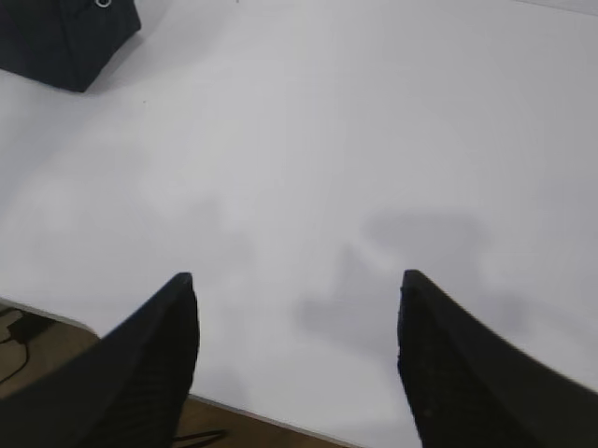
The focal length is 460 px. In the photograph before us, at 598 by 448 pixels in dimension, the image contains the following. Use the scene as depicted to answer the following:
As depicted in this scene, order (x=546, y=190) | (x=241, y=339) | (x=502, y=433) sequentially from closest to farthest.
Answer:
(x=502, y=433) < (x=241, y=339) < (x=546, y=190)

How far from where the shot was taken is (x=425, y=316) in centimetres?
9.6

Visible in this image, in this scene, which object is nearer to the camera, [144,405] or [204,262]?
[144,405]

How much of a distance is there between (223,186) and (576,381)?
314 mm

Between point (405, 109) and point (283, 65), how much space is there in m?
0.14

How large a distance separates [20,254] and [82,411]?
361 millimetres

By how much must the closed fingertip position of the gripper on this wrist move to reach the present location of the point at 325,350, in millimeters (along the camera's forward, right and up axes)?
(215, 19, -80)

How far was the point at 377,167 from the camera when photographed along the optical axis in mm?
433

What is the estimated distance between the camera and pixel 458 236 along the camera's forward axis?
1.294 feet

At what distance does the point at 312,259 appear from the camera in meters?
0.38

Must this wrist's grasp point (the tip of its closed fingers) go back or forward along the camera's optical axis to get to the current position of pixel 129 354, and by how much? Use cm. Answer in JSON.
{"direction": "back", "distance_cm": 4.1}

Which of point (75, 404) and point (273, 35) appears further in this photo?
point (273, 35)

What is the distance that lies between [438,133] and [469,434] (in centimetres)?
41.7

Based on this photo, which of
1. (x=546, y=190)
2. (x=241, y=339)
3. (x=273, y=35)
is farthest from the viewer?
(x=273, y=35)

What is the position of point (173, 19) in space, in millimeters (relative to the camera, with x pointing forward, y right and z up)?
(543, -150, 221)

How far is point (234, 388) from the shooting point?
0.32m

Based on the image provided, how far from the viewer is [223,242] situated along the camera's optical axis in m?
0.38

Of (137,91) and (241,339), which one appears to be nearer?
(241,339)

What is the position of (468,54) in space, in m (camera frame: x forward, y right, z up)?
(0.532, 0.193, 0.176)

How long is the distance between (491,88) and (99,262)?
0.43 m

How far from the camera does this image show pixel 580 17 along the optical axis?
583 mm

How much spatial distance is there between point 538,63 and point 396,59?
0.533ft

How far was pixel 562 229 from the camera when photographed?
0.40m

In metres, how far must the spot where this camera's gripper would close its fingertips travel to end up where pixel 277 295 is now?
0.24

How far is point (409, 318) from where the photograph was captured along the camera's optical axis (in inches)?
4.19

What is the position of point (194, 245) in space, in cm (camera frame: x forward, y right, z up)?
(38.0, -8.8, -3.2)

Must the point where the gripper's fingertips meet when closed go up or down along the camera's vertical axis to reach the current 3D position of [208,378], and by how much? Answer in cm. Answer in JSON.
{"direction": "down", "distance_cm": 9.5}
